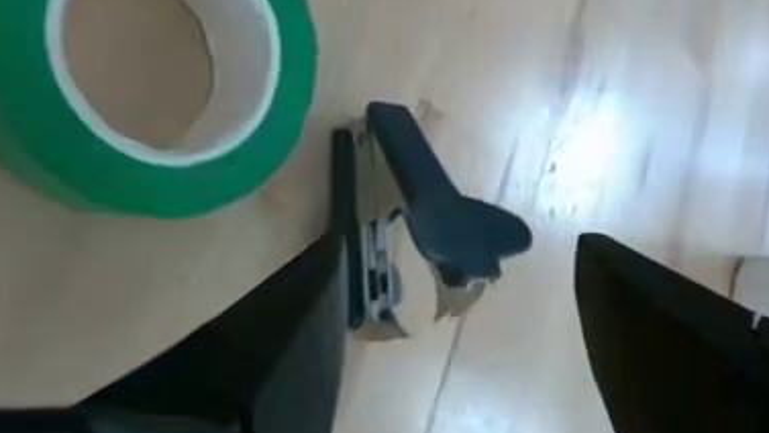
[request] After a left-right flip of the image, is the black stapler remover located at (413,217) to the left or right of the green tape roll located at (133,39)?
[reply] Left.
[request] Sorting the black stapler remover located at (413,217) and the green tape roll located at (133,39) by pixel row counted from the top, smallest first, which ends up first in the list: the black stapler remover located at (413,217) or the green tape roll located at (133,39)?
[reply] The green tape roll.
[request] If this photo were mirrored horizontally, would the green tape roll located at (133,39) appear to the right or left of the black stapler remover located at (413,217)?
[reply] Right.
